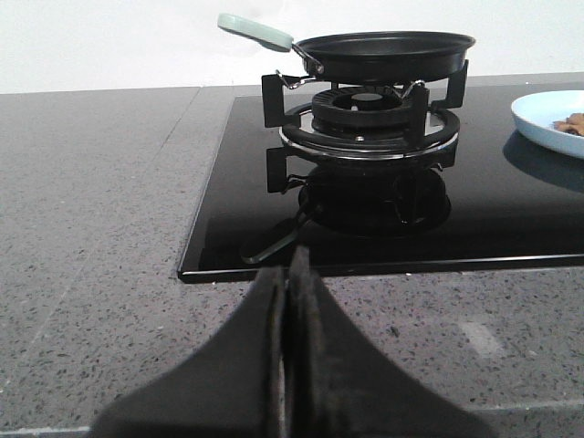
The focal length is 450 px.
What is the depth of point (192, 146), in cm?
45.2
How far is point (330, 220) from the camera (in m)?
0.298
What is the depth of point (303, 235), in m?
0.282
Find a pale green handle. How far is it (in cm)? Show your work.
Pixel: (255, 30)
Opposite edges: (218, 17), (292, 47)
Size in the image = √((292 − 218)² + (47 − 17)²) = 80 px
Actual size ≈ 6.5 cm
Distance = focal length × actual size ÷ size in the image = 450 × 6.5 ÷ 80 = 36.6 cm
